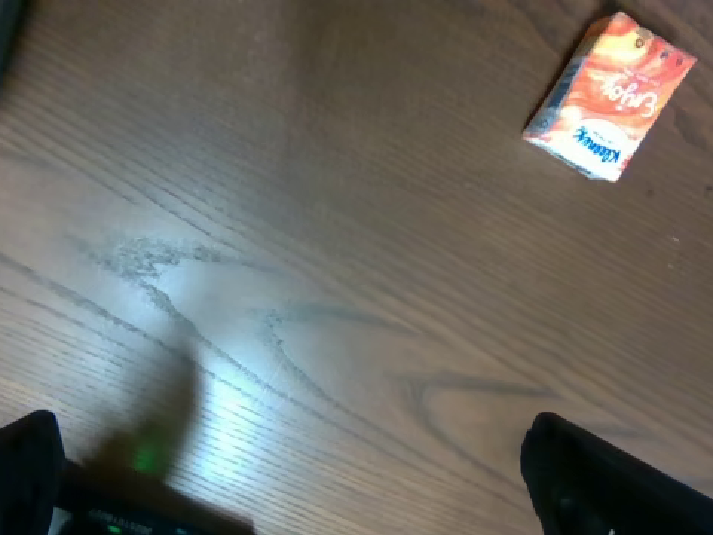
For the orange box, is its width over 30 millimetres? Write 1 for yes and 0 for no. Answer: 1
